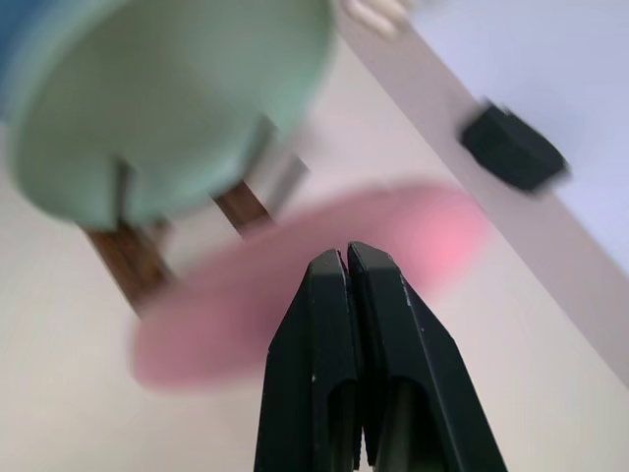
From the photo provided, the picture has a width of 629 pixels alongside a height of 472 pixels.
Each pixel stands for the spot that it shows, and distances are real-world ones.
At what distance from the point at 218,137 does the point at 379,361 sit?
9.89 inches

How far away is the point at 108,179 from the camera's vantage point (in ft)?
0.779

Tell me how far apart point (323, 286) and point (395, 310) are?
0.014 m

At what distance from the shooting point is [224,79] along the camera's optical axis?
0.814 feet

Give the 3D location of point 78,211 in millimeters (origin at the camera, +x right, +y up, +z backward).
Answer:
(-136, 13, -225)

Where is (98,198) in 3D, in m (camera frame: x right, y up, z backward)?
(-0.130, 0.023, -0.237)

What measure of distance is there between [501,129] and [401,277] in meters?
0.501

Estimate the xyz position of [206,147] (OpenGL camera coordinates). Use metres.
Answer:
(-0.075, 0.064, -0.281)

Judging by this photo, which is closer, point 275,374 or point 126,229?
point 275,374

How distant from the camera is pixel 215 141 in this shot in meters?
0.282

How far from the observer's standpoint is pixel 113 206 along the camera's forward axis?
0.252 metres

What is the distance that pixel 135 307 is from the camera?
0.845 ft

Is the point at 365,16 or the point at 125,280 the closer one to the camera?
the point at 125,280

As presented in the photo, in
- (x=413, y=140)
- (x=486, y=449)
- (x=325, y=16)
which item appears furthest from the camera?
(x=413, y=140)

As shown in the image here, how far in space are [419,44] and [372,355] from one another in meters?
0.688

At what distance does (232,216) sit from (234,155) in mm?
48

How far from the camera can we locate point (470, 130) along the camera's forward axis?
0.513 m

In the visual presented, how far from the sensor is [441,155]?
20.17 inches

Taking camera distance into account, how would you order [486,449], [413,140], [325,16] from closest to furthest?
[486,449], [325,16], [413,140]

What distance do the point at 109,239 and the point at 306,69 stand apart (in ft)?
0.586

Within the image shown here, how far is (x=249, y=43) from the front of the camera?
0.237 meters

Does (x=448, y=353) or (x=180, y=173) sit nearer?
(x=448, y=353)

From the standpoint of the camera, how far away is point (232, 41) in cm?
23.1
